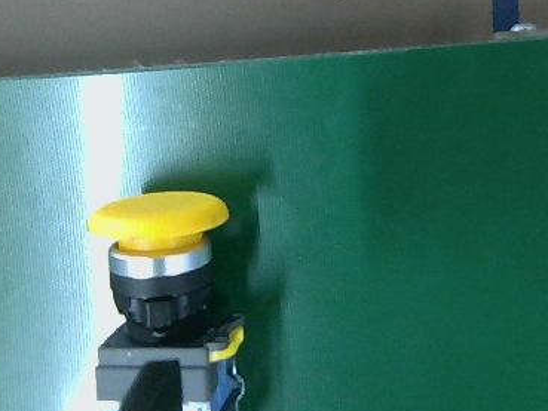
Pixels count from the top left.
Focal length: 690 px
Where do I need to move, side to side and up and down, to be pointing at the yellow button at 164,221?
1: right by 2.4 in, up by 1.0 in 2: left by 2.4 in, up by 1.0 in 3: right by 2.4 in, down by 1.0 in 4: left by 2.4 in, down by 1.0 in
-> 2
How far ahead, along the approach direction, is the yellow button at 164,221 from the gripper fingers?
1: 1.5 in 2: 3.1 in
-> 1
